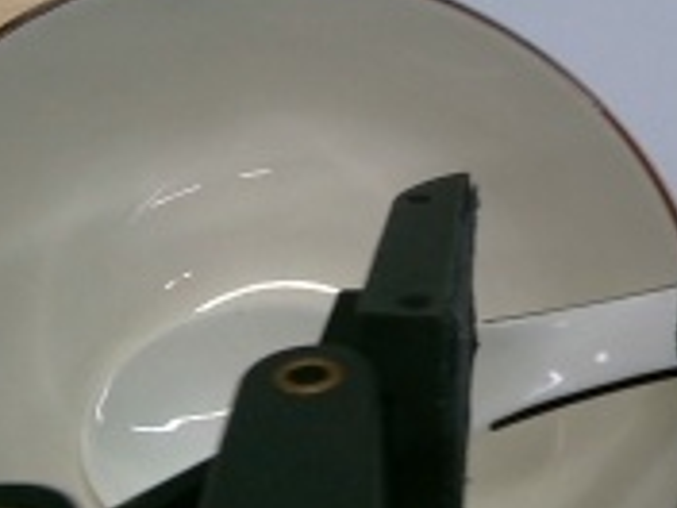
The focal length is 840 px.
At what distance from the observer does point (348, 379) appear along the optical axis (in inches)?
2.75

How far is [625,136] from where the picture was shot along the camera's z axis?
0.444 feet

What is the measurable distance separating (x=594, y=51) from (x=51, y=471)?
18.3 cm

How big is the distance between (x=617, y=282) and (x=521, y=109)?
0.114 feet

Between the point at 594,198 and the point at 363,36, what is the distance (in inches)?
1.95

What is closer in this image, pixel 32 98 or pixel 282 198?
pixel 32 98

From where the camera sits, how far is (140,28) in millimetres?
138

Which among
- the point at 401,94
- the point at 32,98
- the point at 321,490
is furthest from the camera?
the point at 401,94

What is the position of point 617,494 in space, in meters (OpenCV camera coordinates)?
(0.041, 0.036, 0.119)

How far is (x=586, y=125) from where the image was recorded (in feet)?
0.45

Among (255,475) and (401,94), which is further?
(401,94)

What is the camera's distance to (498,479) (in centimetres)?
15.4

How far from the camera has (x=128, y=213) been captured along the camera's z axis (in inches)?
6.11

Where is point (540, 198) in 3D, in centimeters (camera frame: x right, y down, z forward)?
(3.6, -1.0, 14.6)

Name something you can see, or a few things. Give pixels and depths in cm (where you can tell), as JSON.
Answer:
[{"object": "white spoon", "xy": [586, 340]}, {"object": "white bowl", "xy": [71, 178], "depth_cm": 14.1}]

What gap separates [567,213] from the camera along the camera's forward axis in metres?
0.14

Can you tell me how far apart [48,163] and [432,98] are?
6.3cm

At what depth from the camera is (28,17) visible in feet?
0.41
